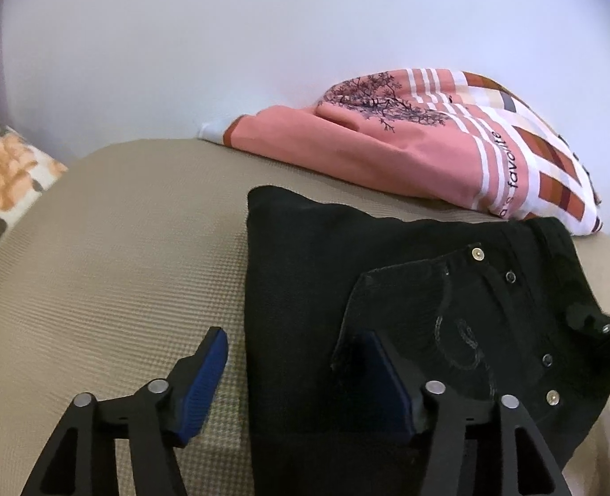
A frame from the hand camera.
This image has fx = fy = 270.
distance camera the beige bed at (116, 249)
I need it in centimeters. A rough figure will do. 17 cm
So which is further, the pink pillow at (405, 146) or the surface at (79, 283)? The pink pillow at (405, 146)
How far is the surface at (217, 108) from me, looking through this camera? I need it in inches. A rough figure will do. 15 in
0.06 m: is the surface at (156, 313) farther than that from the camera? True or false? True
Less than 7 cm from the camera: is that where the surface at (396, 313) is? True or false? False
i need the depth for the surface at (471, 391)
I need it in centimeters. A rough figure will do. 10 cm
